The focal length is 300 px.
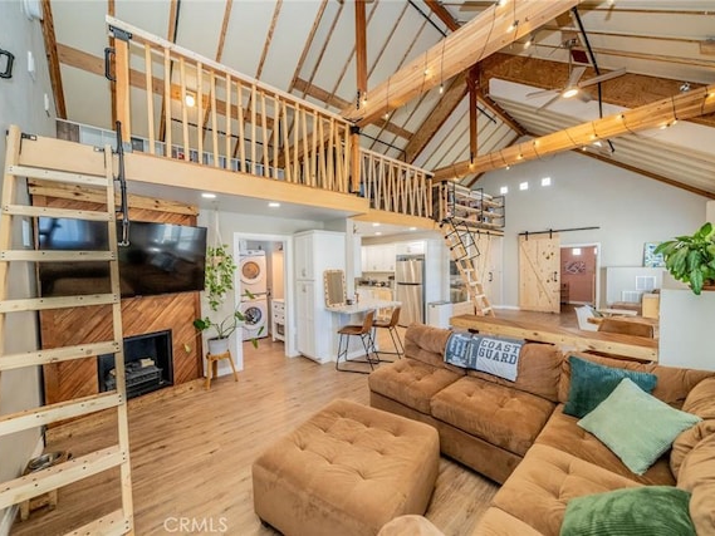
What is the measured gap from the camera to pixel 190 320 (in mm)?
3772

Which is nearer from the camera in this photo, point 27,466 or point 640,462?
point 640,462

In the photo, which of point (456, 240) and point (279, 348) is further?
point (456, 240)

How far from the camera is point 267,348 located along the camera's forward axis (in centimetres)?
545

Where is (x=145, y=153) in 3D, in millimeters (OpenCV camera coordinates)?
(-1741, -935, 2393)

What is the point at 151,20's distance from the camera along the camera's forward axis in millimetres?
3416

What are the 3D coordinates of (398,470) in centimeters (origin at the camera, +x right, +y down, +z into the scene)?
(22, 108, 158)

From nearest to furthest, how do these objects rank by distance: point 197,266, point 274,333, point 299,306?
point 197,266 < point 299,306 < point 274,333

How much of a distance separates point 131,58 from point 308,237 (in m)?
3.11

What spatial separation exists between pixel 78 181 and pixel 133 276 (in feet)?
5.62

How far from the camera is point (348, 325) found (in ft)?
15.4

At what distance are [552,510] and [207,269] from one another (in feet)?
13.1

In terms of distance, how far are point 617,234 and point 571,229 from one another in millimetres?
1002

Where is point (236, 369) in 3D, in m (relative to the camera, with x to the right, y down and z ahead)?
(-1.76, 1.48, 4.26)

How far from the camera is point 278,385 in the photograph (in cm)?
376

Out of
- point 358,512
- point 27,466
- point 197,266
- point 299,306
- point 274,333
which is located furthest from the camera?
point 274,333

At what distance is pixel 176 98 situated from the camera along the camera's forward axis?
4218mm

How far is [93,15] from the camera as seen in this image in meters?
3.11

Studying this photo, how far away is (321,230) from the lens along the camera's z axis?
4.86 meters

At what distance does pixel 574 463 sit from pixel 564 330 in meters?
1.90

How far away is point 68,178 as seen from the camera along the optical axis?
1.67 metres

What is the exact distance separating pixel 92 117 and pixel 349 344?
4908 mm

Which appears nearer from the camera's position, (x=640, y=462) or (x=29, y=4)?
(x=640, y=462)
